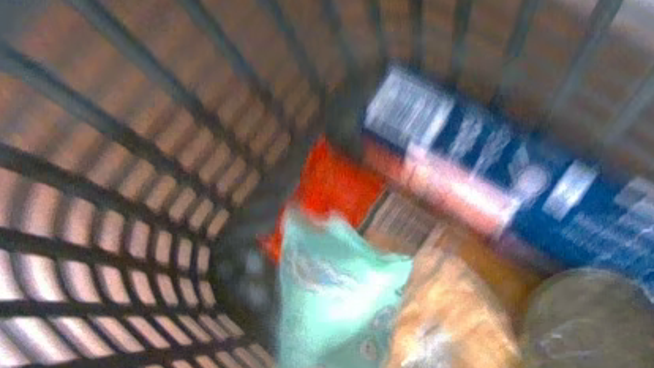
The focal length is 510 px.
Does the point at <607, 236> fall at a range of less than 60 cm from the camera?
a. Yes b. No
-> a
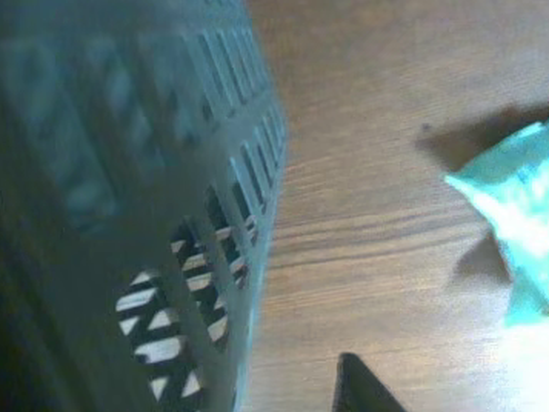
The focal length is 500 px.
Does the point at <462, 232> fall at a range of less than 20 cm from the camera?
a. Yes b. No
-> b
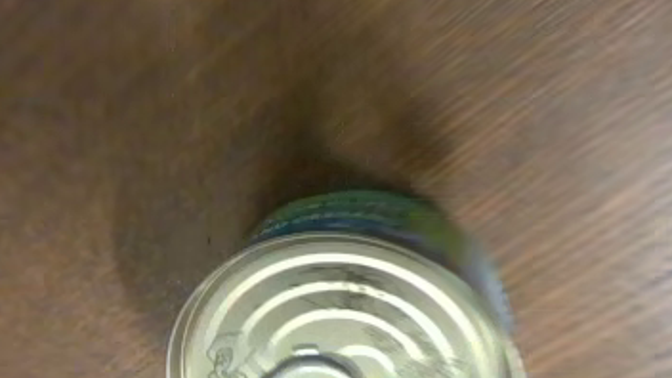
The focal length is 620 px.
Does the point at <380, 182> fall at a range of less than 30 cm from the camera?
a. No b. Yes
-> b
